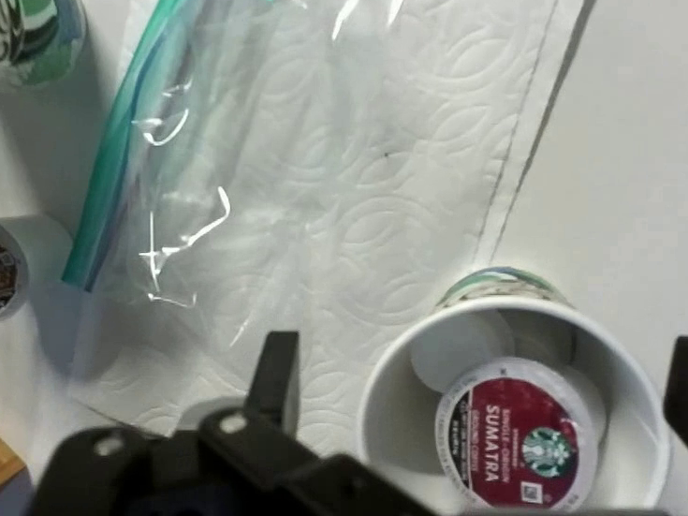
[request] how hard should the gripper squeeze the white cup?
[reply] gently, so its wall doesn't crush
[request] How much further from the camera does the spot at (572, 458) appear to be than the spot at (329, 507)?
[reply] 0.116 metres, approximately.
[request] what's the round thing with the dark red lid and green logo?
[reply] a Starbucks Sumatra coffee pod
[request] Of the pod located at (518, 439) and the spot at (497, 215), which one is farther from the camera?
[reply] Looks like the spot at (497, 215).
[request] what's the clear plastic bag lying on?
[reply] a white paper towel
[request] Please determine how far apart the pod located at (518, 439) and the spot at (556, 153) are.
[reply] Around 0.136 metres, point to point.
